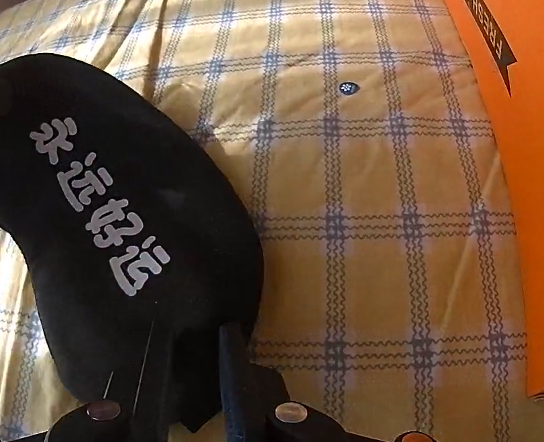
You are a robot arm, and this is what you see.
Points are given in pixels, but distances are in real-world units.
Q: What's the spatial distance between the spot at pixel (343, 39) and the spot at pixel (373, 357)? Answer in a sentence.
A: Going straight from the spot at pixel (343, 39) to the spot at pixel (373, 357) covers 6 inches.
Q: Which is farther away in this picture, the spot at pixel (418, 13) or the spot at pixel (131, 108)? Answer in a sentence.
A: When the spot at pixel (418, 13) and the spot at pixel (131, 108) are compared by camera distance, the farther is the spot at pixel (418, 13).
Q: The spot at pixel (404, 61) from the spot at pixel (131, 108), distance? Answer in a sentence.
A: The direct distance between the spot at pixel (404, 61) and the spot at pixel (131, 108) works out to 5 inches.
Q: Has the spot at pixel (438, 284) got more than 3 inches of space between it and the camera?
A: yes
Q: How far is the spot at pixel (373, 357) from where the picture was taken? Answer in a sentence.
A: The camera sees the spot at pixel (373, 357) at a depth of 5 inches.
